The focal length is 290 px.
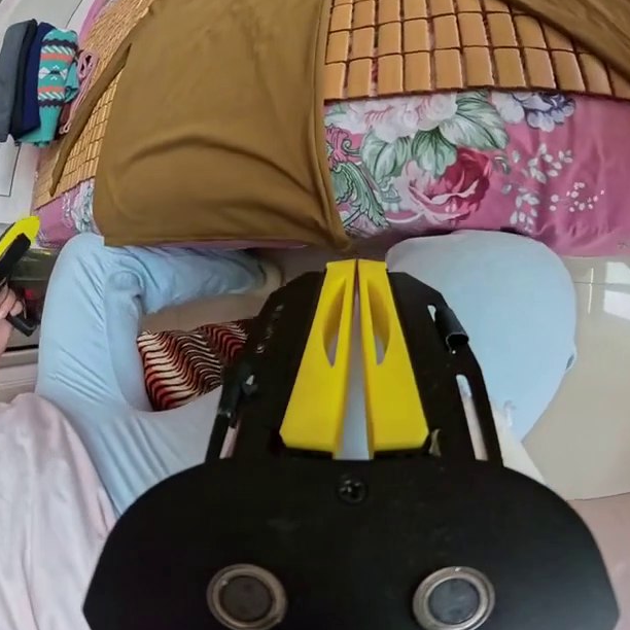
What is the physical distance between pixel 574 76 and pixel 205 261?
72.3cm

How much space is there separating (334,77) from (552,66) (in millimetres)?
226

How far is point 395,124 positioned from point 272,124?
0.144 metres

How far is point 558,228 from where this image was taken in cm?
20.7

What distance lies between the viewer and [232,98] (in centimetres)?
29.8

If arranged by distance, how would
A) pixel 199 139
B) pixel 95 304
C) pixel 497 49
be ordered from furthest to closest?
pixel 95 304, pixel 199 139, pixel 497 49

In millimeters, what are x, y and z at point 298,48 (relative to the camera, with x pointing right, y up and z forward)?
(-30, 307, 246)

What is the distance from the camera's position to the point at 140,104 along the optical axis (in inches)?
15.75

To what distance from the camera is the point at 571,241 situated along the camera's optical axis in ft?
0.700

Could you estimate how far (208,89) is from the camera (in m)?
0.316

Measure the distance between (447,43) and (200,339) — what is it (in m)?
0.610

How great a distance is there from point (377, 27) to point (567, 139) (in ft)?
0.770

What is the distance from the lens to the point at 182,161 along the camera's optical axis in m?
0.357

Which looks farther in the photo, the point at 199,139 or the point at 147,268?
the point at 147,268

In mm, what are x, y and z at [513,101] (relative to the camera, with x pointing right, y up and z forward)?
(175, 184, 169)

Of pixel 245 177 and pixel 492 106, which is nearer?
pixel 492 106

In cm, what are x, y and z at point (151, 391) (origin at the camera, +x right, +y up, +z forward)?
(-27.8, -13.8, 45.6)

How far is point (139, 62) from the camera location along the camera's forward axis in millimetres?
409

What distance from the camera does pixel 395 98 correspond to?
0.219 meters

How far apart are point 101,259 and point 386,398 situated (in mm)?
681

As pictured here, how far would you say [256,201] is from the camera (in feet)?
1.073

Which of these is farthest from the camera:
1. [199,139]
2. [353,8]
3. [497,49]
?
[199,139]

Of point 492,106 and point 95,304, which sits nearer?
point 492,106
